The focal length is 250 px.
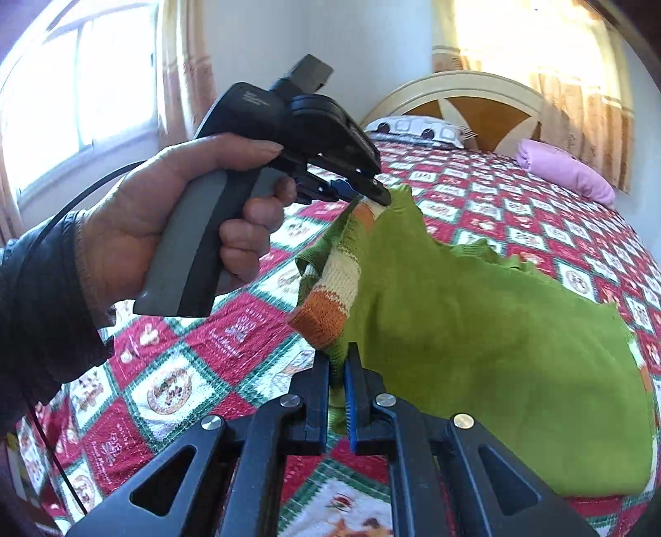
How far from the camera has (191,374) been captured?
188 millimetres

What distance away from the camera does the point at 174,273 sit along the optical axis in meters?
0.10

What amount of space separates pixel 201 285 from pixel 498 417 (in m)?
0.20

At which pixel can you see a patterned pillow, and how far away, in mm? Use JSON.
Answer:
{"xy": [417, 128], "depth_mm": 1140}

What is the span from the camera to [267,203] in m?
0.13

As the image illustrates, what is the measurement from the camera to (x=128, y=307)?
0.27 meters

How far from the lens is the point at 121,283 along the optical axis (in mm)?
89

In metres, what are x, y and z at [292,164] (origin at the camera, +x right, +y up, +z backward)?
(-0.024, 0.071, -0.137)

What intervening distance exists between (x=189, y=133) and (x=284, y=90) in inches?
54.11

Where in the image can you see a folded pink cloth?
(566, 169)

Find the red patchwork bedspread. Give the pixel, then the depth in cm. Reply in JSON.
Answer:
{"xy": [173, 371], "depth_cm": 18.9}

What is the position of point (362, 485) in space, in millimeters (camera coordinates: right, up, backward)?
(18, -121, -116)

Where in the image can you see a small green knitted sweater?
[474,313]

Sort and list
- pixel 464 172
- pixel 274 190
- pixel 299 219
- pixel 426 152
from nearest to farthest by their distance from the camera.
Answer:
pixel 274 190, pixel 299 219, pixel 464 172, pixel 426 152

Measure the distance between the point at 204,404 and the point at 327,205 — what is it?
15.60 inches

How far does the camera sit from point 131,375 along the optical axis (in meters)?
0.18

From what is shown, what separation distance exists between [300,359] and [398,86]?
188.3 cm

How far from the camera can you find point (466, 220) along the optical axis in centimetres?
39.6

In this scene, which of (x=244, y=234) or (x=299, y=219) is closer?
(x=244, y=234)

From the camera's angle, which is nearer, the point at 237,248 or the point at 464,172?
the point at 237,248

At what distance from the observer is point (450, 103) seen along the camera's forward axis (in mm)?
1180
